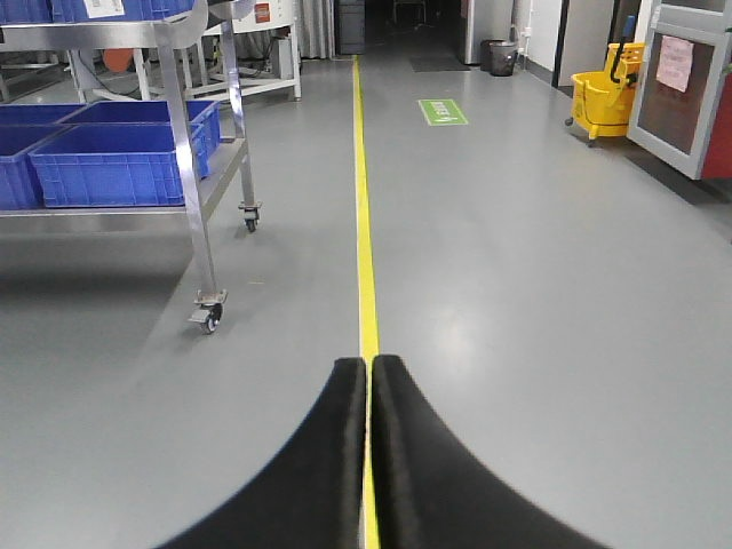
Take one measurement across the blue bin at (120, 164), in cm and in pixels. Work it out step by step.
Physical size ≈ 40.2 cm
Edges: (36, 166), (176, 164)
Size in pixels = √((176 - 36)² + (166 - 164)²) = 140 px
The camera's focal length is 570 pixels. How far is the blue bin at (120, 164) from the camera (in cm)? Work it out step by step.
Distance from the camera = focal length × physical size / size in pixels = 570 × 40.2 / 140 = 163.7 cm
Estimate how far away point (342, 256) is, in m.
2.185
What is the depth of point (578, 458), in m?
1.286
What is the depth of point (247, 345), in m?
1.688
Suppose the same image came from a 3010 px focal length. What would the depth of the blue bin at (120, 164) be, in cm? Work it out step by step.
Distance from the camera = focal length × physical size / size in pixels = 3010 × 40.2 / 140 = 864.3 cm
